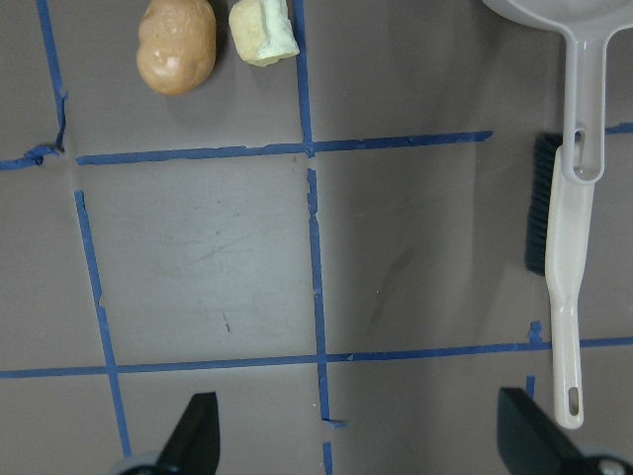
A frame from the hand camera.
The forward offset of the handle near column 586, row 64 from the gripper's fingertips along the tool axis is 9.4 in.
Pointing the fingers straight at the handle near column 586, row 64 calls for a shift of 8.1 in to the right and 6.9 in up.
